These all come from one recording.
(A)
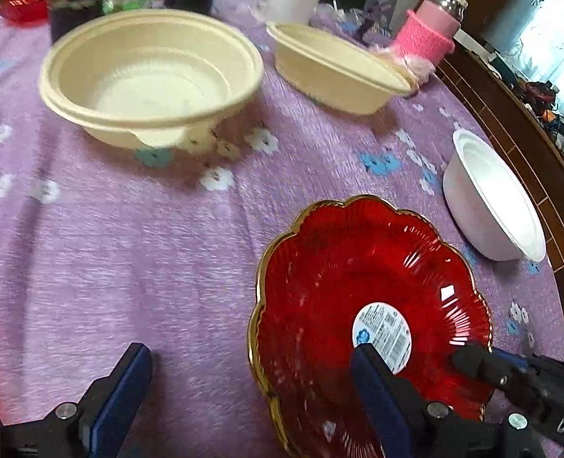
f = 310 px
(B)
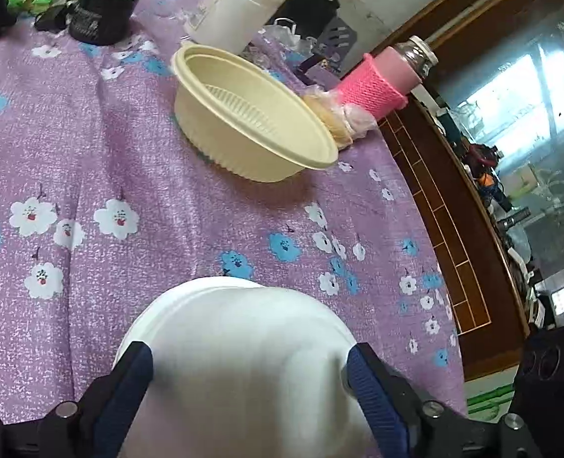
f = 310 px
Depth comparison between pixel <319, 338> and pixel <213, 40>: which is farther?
pixel <213, 40>
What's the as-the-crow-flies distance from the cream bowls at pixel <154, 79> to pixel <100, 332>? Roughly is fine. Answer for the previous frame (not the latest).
around 19 cm
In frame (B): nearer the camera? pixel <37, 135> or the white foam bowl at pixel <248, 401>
the white foam bowl at pixel <248, 401>
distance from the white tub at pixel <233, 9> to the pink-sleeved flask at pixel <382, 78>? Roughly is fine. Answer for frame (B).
around 21 cm
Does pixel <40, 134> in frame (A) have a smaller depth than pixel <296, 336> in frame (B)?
no
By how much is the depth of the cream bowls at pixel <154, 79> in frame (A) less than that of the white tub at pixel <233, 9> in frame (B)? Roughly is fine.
7 cm
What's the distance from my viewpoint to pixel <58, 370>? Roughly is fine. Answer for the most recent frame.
around 9 cm
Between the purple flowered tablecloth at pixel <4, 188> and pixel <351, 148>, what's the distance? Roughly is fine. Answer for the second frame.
around 39 cm
